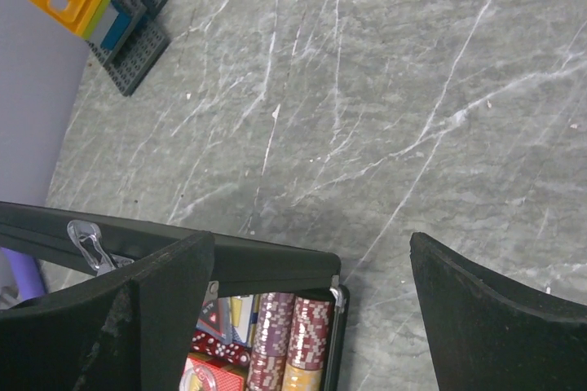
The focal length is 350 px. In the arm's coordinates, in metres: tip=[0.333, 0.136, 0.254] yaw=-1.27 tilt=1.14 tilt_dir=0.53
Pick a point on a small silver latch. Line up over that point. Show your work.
Small silver latch: at (82, 230)
Going straight down, the gripper lands at: (426, 257)
Error right in the picture ≈ -0.122 m
Error up in the picture ≈ 0.008 m
Picture right, in the arm's axes = (cos(yaw), sin(yaw)) = (cos(-1.27), sin(-1.27)) = (0.296, -0.955)
Picture up, in the arm's axes = (-sin(yaw), cos(yaw)) = (0.955, 0.296)
Move = error right * picture right + error up * picture up = -0.122 * (0.296, -0.955) + 0.008 * (0.955, 0.296) = (-0.028, 0.119) m
Target = tip + move = (0.333, 0.136) + (-0.028, 0.119) = (0.305, 0.255) m
Length of the move = sqrt((-0.028)^2 + 0.119^2) = 0.122 m
Lined up to begin with (within 0.02 m)? 0.122 >= 0.02, so no
